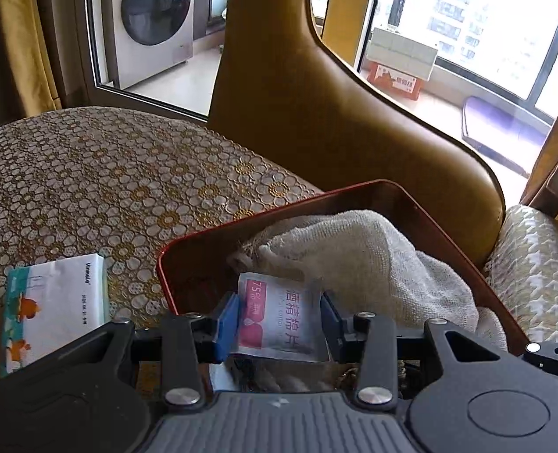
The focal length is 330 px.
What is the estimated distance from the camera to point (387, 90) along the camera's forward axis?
180.4 cm

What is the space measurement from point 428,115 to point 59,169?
6.049ft

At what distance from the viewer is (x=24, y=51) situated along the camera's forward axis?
2.818 feet

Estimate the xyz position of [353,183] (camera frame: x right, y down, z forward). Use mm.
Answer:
(128, -73, 551)

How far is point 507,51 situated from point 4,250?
95.42 inches

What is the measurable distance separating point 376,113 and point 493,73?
74.19 inches

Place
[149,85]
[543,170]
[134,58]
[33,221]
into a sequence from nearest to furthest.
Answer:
[33,221] → [543,170] → [134,58] → [149,85]

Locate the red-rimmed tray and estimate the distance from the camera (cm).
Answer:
[374, 185], 22.7 cm

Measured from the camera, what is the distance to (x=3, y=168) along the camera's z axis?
0.285m

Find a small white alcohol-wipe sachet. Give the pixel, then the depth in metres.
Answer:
[276,310], 0.147 metres

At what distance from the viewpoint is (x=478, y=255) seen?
0.495 meters

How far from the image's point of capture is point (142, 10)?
4.040 feet

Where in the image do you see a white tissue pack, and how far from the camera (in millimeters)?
[56, 310], 173 millimeters

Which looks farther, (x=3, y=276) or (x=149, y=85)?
(x=149, y=85)

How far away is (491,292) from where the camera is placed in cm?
17.3

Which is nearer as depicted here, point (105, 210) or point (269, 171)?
point (105, 210)

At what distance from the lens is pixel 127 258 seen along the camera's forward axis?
236 mm

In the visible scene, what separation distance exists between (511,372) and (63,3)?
1511mm

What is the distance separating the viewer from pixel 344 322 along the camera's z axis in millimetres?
106

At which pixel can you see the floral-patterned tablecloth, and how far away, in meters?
[85, 187], 0.280 meters

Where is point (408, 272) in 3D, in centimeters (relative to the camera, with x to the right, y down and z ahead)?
(6.8, 2.5, 16.4)
